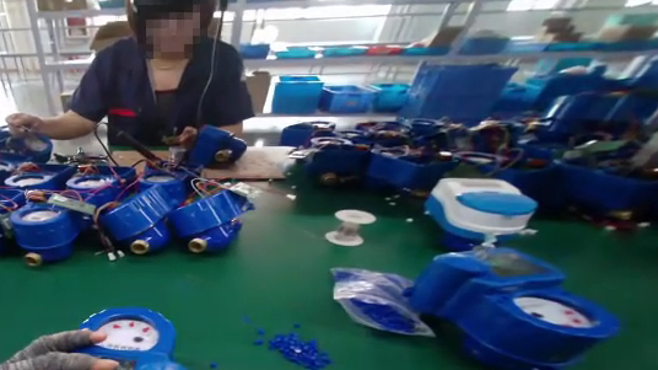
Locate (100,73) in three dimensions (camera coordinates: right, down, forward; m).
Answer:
(-0.634, -0.462, 1.143)

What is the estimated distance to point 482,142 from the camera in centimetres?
119.2

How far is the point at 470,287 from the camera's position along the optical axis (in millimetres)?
464

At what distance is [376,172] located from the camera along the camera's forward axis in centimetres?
99.3

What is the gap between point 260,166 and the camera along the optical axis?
1071mm

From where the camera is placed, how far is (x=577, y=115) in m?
1.19

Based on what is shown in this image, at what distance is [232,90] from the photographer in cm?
143.6

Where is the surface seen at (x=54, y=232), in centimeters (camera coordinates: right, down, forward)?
(-35.8, 6.1, 45.4)

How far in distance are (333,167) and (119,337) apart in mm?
787

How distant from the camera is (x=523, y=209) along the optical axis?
729 millimetres

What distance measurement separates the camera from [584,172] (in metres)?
1.01

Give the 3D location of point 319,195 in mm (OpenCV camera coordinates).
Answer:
(-16, 27, 996)

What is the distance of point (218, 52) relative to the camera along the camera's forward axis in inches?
53.29
